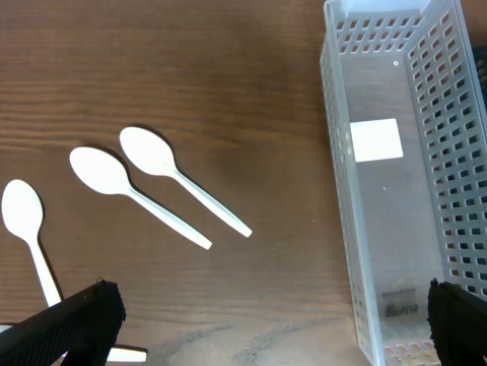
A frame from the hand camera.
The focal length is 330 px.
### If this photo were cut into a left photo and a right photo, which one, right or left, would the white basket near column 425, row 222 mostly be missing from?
left

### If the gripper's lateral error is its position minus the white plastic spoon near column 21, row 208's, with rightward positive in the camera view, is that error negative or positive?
positive

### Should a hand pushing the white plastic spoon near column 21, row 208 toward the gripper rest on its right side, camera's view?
no

